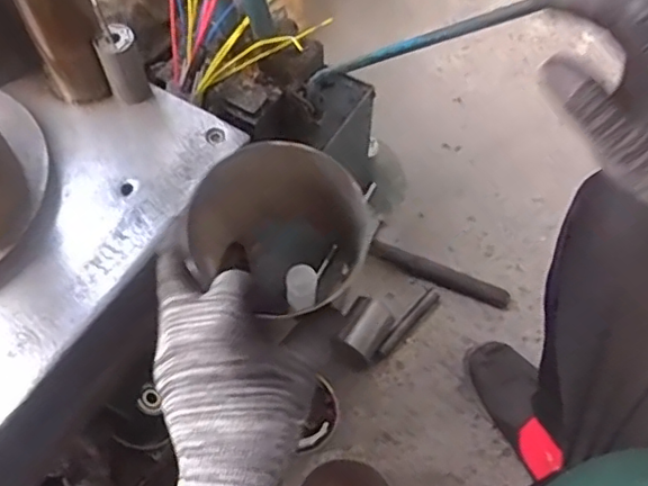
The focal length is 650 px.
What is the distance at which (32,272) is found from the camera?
58.1 centimetres

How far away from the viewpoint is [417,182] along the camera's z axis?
117.6 centimetres

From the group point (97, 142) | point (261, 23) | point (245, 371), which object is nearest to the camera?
point (245, 371)

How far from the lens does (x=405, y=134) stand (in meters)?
1.207

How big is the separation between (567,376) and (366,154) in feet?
1.801

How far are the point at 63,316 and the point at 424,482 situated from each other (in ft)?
1.821

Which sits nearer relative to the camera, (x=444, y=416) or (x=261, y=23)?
(x=261, y=23)

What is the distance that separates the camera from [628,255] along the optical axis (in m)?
0.569

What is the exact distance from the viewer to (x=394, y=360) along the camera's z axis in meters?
0.999

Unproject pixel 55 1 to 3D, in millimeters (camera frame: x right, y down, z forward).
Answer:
(-237, -213, 585)

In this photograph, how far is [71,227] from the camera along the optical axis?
604 mm

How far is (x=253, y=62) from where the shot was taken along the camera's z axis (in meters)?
0.806

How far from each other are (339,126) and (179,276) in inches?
21.98

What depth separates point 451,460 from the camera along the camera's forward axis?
0.937 metres

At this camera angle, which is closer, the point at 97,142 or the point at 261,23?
the point at 97,142

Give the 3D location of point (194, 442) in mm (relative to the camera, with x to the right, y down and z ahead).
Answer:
(-77, 118, 381)

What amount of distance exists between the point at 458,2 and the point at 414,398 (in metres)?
0.941

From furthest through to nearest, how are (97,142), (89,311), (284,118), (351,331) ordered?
1. (351,331)
2. (284,118)
3. (97,142)
4. (89,311)

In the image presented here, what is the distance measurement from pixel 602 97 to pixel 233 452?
0.976 feet

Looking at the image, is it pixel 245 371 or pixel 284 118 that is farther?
pixel 284 118

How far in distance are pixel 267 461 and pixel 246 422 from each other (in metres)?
0.027

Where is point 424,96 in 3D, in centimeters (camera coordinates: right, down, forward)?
(19.3, -28.0, 124.9)

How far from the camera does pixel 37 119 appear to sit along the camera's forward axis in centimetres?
66.5
